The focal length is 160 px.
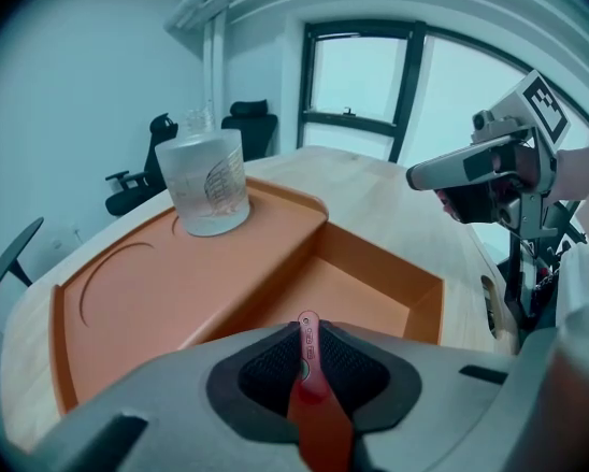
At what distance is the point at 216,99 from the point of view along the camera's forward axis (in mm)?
1210

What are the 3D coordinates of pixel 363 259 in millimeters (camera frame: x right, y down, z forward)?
(68, 23, 150)

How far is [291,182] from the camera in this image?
39.5 cm

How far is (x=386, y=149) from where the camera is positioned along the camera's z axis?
114.2 cm

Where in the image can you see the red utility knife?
(318,419)

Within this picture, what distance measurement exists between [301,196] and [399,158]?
1.382 m

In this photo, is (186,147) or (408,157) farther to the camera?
(408,157)

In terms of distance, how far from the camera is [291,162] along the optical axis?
545 mm

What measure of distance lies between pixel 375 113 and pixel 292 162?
1.115 metres

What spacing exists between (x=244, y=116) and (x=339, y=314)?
1.620 metres

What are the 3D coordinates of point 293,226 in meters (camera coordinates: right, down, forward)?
(0.000, -0.008, 0.140)

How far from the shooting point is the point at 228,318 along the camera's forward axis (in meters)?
0.082

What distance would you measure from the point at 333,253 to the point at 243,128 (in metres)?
1.495

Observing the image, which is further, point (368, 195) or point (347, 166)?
point (347, 166)

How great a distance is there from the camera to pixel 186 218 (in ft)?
0.387

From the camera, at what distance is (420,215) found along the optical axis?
1.025 feet

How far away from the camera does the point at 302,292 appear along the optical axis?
158mm

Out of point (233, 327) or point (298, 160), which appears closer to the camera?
point (233, 327)
